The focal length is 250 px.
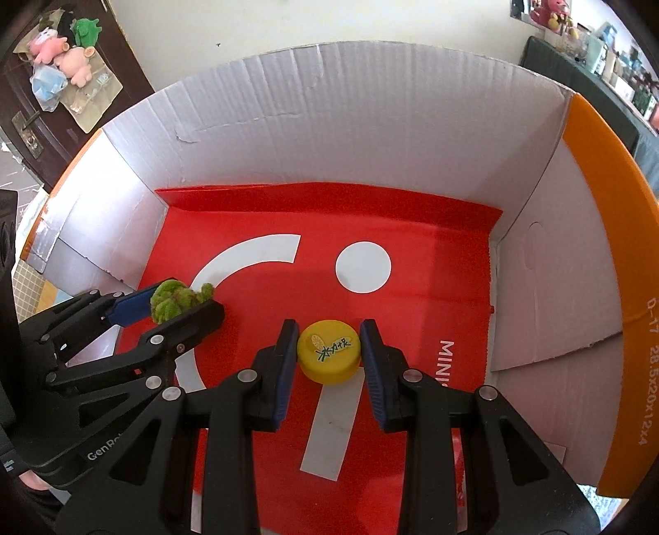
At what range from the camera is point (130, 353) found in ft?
0.277

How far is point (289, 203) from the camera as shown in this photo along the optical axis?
177 mm

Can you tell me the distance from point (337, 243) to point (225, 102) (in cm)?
11.4

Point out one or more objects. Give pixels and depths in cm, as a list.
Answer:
- yellow bottle cap (329, 352): 10.0 cm

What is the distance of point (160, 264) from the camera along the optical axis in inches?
7.41

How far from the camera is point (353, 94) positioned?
3.93 inches

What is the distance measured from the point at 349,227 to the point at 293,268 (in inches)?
1.82

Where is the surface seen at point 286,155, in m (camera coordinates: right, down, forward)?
(-0.025, -0.066, 0.145)

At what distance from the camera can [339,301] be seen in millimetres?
149

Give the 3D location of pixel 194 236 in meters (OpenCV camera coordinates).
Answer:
(-0.113, -0.023, 0.194)

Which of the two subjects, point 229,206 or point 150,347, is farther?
point 229,206

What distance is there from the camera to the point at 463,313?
0.429 ft

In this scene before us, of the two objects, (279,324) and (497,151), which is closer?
(497,151)

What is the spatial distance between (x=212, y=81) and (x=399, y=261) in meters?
0.155

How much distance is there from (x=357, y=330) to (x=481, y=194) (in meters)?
0.107

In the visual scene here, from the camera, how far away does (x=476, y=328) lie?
0.125m

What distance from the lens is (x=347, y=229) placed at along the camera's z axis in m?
0.169

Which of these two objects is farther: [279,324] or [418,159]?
[279,324]
